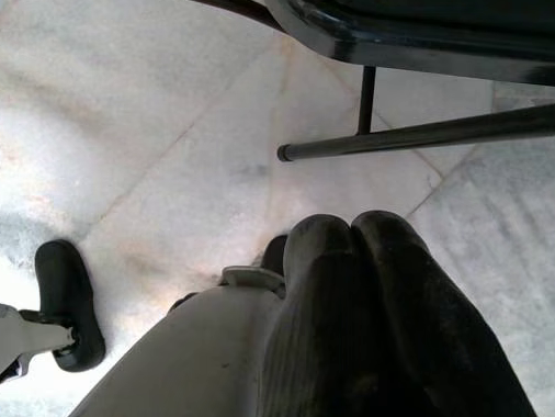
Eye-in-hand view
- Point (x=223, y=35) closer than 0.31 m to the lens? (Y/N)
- N.
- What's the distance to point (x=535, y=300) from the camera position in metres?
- 0.616 m.
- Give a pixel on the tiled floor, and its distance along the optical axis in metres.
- (x=146, y=114), 0.625 m
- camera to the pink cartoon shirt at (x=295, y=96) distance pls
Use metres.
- I'd need a view that shows the pink cartoon shirt, and this one doesn't.
